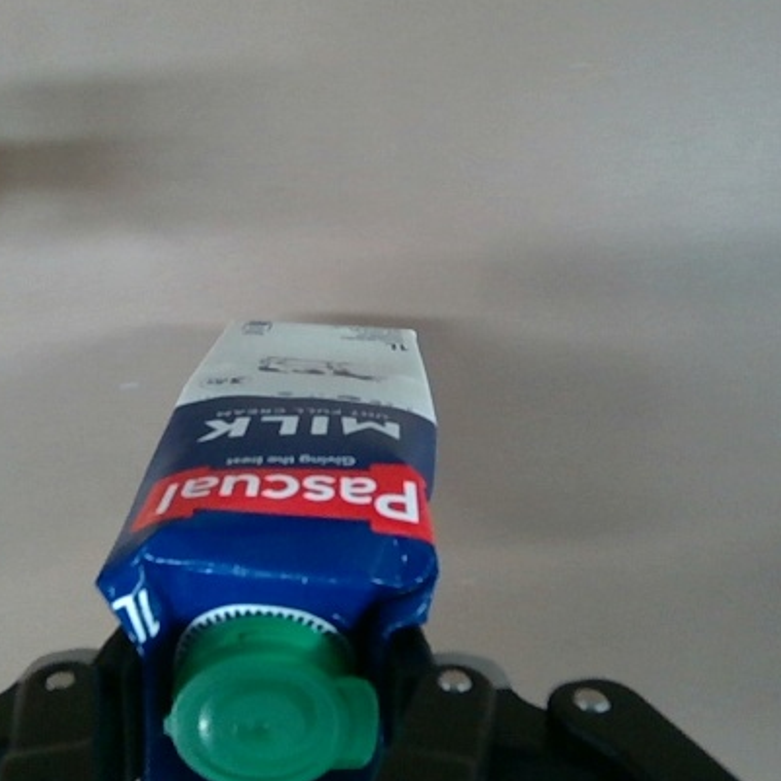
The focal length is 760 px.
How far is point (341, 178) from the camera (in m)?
0.375
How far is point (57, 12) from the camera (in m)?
0.361
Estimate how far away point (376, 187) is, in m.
0.376
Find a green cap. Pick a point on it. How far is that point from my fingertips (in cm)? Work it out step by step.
Where the fingertips would meet: at (276, 646), depth ~ 16.4 cm
Green cap: at (267, 711), depth ~ 12.2 cm
Ahead = object depth - fingertip depth = 12.2 - 16.4 = -4.2 cm
Right of the fingertips ~ 0.1 cm
Down from the fingertips ~ -0.5 cm
Total distance = sqrt(ahead**2 + right**2 + down**2) = sqrt((-4.2)**2 + 0.1**2 + (-0.5)**2) = 4.2 cm
